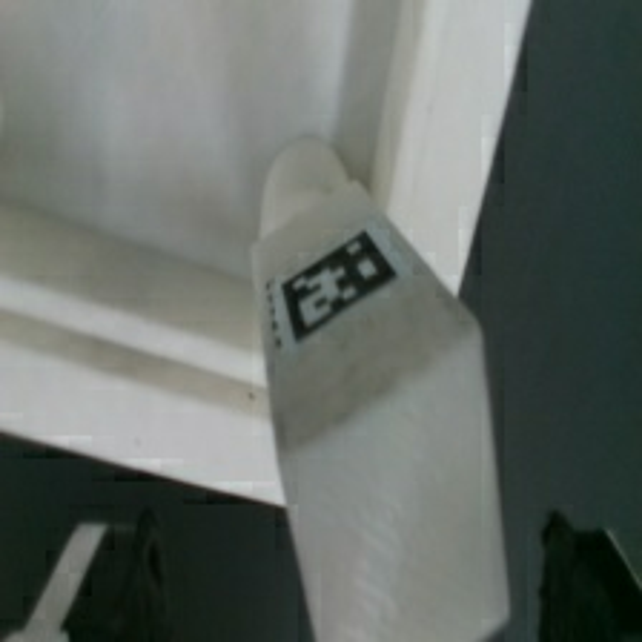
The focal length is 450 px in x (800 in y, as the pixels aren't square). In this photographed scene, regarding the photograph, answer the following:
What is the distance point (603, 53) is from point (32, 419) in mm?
201

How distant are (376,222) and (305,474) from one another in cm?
5.0

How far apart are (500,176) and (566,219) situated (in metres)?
0.03

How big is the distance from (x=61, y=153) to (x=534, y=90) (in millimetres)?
160

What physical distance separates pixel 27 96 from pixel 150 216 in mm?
41

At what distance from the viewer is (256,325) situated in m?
0.15

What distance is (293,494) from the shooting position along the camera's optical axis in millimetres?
68

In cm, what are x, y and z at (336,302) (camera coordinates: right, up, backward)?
(0.2, 0.2, -9.0)

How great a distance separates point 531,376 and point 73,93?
0.18 m

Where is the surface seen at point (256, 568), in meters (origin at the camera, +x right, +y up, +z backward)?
(-0.032, -0.066, -0.210)

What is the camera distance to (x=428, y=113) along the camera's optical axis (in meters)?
0.13

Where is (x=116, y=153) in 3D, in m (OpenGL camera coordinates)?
(-0.069, 0.030, -0.150)

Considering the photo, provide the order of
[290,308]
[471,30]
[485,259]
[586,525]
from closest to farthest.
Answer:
[290,308] → [471,30] → [485,259] → [586,525]

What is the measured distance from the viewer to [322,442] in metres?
0.07

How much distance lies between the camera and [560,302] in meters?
0.18

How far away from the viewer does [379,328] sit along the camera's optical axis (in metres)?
0.08

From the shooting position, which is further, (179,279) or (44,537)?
(44,537)

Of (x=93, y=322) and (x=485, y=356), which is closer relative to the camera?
(x=93, y=322)

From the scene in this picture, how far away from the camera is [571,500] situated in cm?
21.4

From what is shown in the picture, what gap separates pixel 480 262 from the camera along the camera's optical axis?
17.5 centimetres

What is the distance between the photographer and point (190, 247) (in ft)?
0.53

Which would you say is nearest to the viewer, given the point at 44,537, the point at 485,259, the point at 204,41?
the point at 204,41
